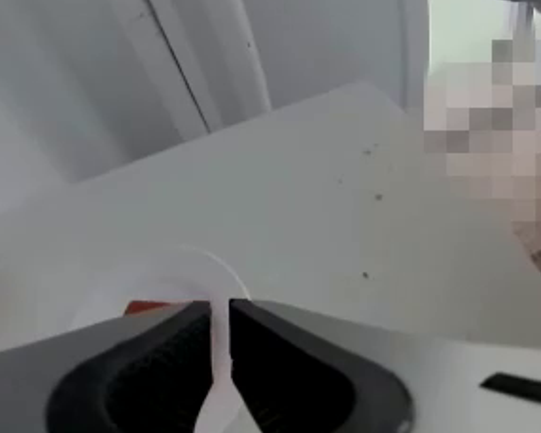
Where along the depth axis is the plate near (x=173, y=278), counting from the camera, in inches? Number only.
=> 8.5
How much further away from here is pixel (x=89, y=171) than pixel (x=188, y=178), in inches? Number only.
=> 13.7
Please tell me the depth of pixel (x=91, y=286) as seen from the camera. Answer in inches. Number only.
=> 9.2
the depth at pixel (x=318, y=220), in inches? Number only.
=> 8.8
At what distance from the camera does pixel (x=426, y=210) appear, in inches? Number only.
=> 8.0
